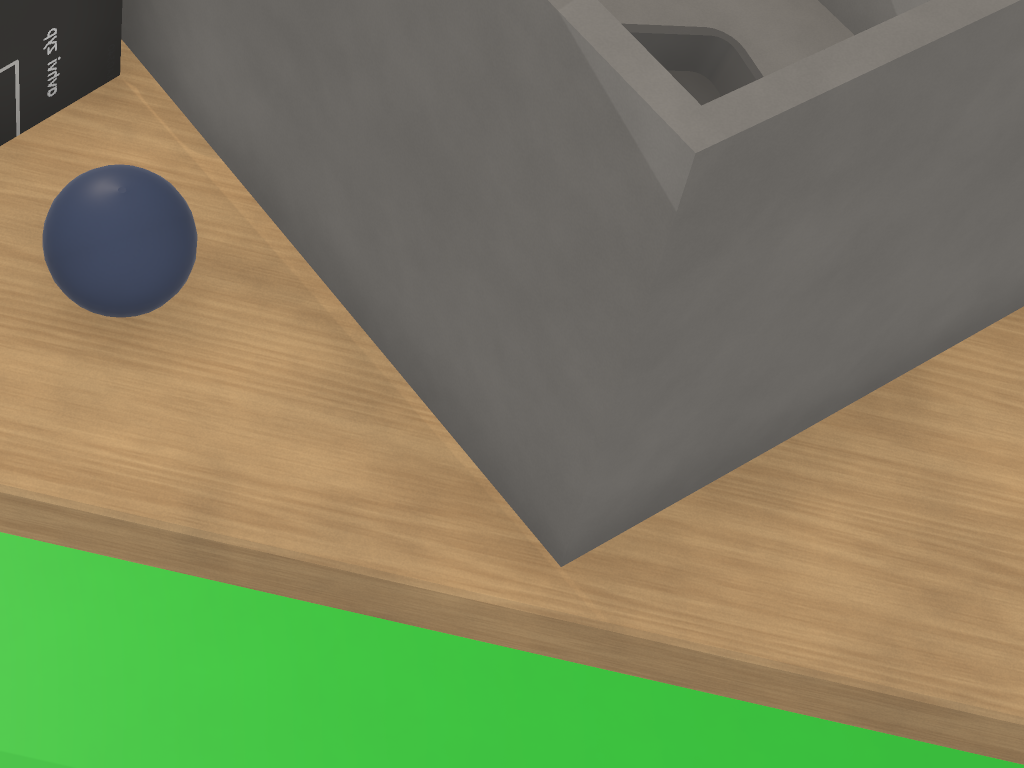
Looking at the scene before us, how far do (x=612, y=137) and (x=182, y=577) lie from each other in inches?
45.32

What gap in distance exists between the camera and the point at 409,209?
799mm

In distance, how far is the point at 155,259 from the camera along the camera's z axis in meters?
0.819

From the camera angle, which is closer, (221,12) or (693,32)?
(221,12)

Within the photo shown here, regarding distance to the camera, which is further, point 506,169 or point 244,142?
point 244,142

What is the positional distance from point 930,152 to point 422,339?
0.199 meters

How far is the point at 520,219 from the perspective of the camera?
0.740 meters

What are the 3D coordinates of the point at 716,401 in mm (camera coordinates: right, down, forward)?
(72, 6, 795)

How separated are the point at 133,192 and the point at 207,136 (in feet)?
0.328

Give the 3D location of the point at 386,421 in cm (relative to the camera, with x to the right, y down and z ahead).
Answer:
(-4.7, 1.4, 84.5)

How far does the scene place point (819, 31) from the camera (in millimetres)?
1009

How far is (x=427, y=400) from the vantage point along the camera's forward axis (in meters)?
0.850

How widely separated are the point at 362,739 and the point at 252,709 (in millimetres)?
86

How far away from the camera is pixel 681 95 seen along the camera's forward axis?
65.9 centimetres

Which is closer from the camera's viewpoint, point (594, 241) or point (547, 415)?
point (594, 241)

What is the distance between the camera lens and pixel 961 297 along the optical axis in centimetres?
87.6

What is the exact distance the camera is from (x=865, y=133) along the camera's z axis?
709 millimetres
